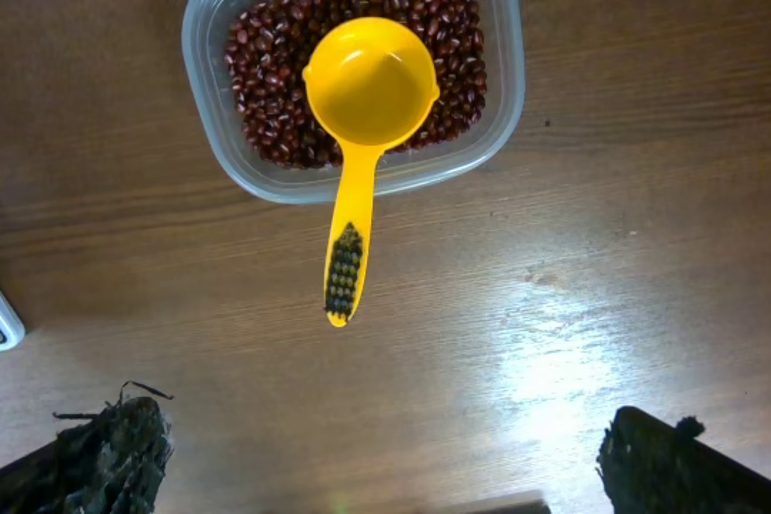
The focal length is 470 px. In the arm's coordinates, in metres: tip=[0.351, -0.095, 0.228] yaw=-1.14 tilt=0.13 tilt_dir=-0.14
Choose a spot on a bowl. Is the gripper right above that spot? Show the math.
Bowl: pixel (414, 169)
Where the gripper would land: (370, 232)
Gap right in the picture ≈ 0.024 m
Gap up in the picture ≈ 0.030 m
Picture right, in the arm's axes = (cos(yaw), sin(yaw)) = (cos(-1.14), sin(-1.14)) = (0.418, -0.909)
Picture up, in the arm's axes = (-sin(yaw), cos(yaw)) = (0.909, 0.418)
Move = gap right * picture right + gap up * picture up = 0.024 * (0.418, -0.909) + 0.030 * (0.909, 0.418) = (0.037, -0.009) m
Goal = tip + move = (0.351, -0.095) + (0.037, -0.009) = (0.388, -0.104) m
Length of the move = sqrt(0.037^2 + (-0.009)^2) = 0.038 m
Lined up (within 0.02 m)? 0.038 >= 0.02, so no
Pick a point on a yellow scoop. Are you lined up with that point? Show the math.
Yellow scoop: pixel (370, 70)
Where the gripper would land: (370, 232)
Gap right in the picture ≈ 0.001 m
Gap up in the picture ≈ 0.079 m
Picture right, in the arm's axes = (cos(yaw), sin(yaw)) = (cos(-1.14), sin(-1.14)) = (0.418, -0.909)
Picture up, in the arm's axes = (-sin(yaw), cos(yaw)) = (0.909, 0.418)
Move = gap right * picture right + gap up * picture up = 0.001 * (0.418, -0.909) + 0.079 * (0.909, 0.418) = (0.072, 0.032) m
Goal = tip + move = (0.351, -0.095) + (0.072, 0.032) = (0.423, -0.063) m
Length of the move = sqrt(0.072^2 + 0.032^2) = 0.079 m
Lined up (within 0.02 m)? 0.079 >= 0.02, so no
